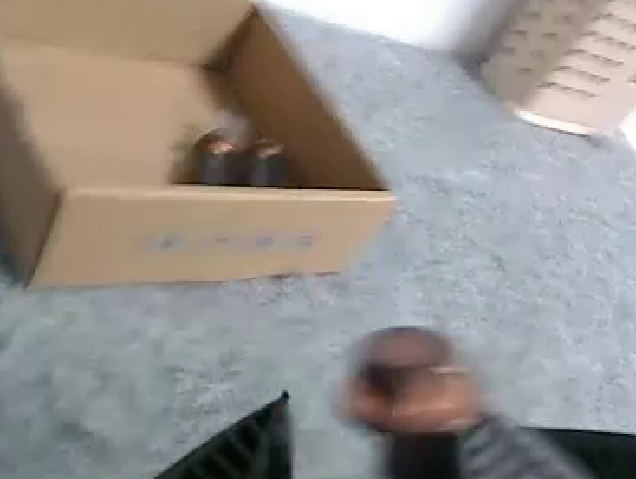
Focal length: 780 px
camera-to-point at (532, 311) distance - 420 millimeters
estimated 3D distance, the point at (318, 89) to the point at (155, 393) - 181 millimeters
the point at (318, 89) range from camera - 386 millimeters
